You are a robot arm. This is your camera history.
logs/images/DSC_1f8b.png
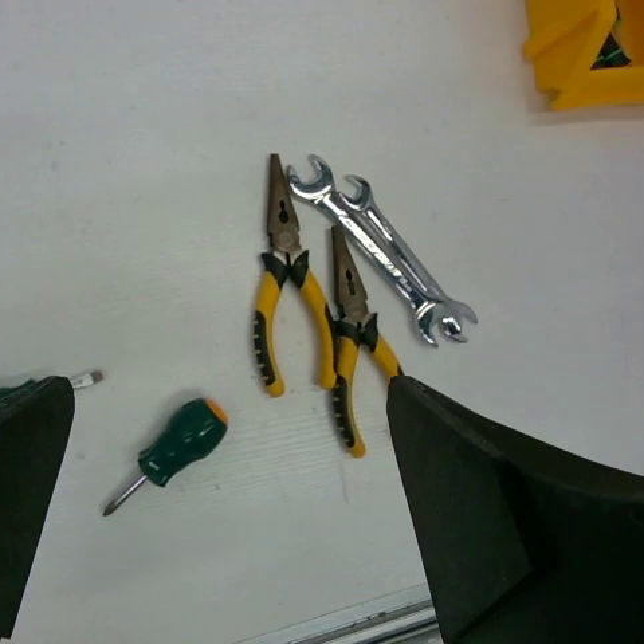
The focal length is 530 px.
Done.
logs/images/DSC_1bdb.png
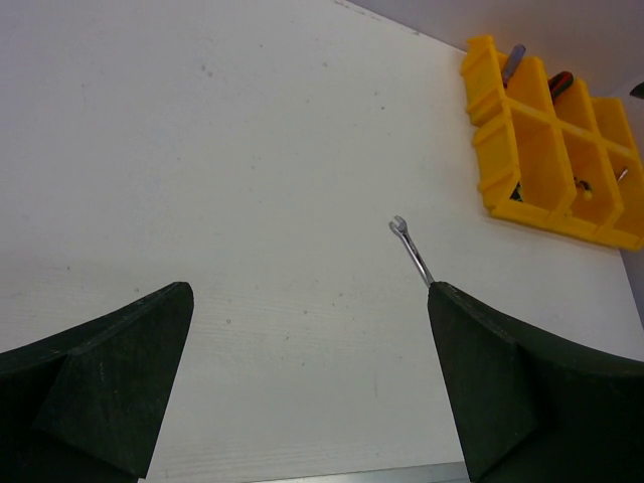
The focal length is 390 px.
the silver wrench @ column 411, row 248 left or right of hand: right
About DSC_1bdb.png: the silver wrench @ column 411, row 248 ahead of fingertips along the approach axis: 9.8 inches
